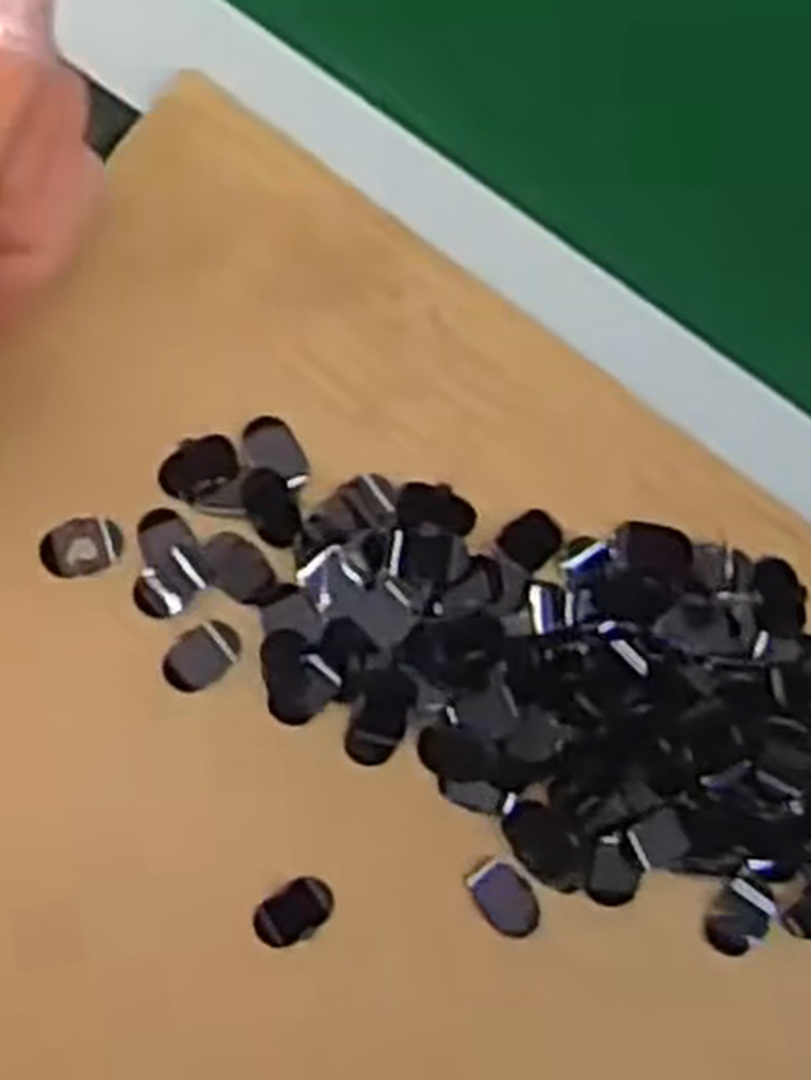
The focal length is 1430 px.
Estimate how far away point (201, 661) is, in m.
0.346
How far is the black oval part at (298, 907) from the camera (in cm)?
34.1
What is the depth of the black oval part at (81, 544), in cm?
34.6
